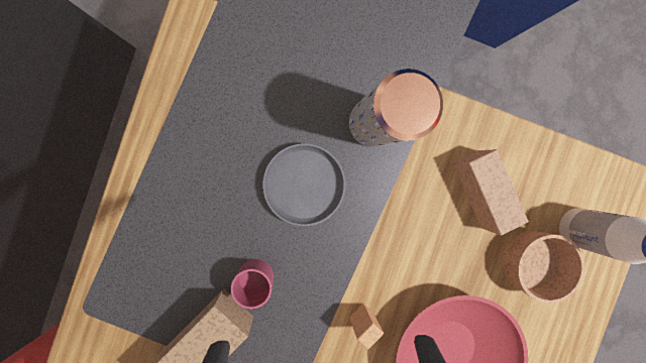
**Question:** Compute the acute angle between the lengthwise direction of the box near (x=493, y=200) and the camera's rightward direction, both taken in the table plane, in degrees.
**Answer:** Roughly 65 deg

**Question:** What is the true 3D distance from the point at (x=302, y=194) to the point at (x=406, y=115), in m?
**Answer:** Roughly 0.166 meters

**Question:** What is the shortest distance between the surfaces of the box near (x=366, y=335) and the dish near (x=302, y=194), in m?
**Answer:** Roughly 0.106 meters

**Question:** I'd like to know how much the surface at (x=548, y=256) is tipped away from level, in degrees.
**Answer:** Roughly 0 deg

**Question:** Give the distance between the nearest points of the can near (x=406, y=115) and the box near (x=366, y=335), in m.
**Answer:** Roughly 0.175 meters

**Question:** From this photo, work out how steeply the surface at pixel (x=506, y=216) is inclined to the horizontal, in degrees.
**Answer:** Roughly 0 deg

